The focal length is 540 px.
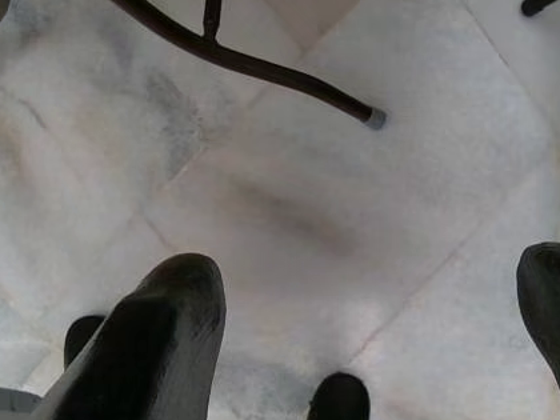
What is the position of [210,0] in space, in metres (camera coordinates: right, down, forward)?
(-0.074, -0.222, 0.586)

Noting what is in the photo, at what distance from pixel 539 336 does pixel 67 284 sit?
675 millimetres

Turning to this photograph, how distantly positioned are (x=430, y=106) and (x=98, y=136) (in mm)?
435

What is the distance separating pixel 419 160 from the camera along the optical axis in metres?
0.68

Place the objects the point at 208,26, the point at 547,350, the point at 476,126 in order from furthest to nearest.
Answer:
1. the point at 476,126
2. the point at 208,26
3. the point at 547,350

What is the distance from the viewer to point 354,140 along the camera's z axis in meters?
0.69

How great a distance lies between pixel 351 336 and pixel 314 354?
0.05 m

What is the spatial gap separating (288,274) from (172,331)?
59.5 cm

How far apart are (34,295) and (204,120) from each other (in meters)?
0.31

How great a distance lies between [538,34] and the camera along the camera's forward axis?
703 millimetres

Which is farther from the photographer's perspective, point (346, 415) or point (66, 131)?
point (66, 131)

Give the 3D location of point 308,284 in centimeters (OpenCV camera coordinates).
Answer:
(3.6, 9.3, 66.0)

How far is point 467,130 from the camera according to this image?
0.68 meters

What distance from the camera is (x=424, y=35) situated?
2.343 feet

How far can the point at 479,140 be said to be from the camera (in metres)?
0.68

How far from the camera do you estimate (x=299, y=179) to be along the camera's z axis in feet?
2.25

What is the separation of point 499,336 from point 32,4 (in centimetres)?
75.8

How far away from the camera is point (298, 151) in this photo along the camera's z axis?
27.32 inches

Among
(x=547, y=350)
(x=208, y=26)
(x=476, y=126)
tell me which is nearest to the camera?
(x=547, y=350)

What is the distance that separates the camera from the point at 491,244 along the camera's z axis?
0.65 m

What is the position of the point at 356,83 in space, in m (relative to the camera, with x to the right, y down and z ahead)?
(0.101, -0.166, 0.708)

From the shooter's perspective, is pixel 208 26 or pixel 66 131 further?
pixel 66 131

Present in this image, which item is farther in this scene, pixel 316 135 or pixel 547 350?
pixel 316 135
